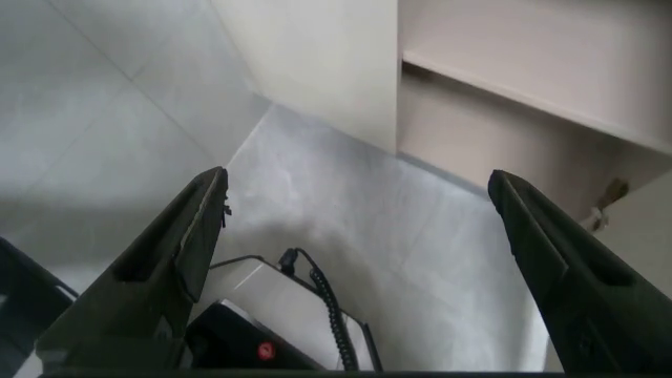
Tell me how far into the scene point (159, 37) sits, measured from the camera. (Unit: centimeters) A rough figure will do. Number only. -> 62
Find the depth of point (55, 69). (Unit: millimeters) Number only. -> 510
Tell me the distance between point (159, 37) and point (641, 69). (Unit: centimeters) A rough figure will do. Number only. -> 76
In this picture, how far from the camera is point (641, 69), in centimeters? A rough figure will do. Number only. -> 48
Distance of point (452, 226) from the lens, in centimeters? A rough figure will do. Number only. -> 82
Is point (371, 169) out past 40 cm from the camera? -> Yes.
